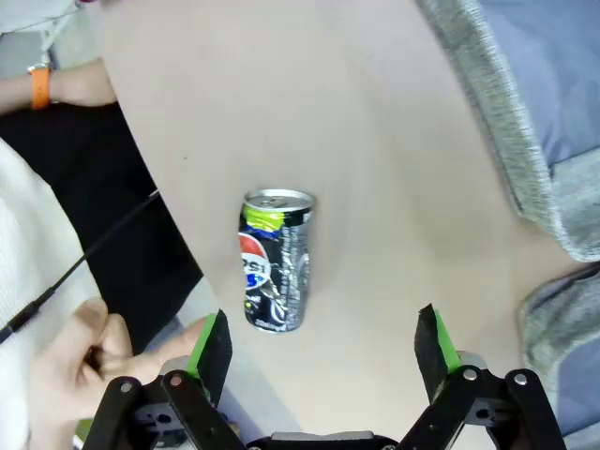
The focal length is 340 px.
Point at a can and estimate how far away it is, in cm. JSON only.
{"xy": [276, 215], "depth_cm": 22.7}
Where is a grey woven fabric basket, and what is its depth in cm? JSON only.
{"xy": [523, 55], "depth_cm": 17.8}
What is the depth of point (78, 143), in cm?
31.6
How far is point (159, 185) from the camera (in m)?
0.30
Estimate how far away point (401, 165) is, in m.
0.24
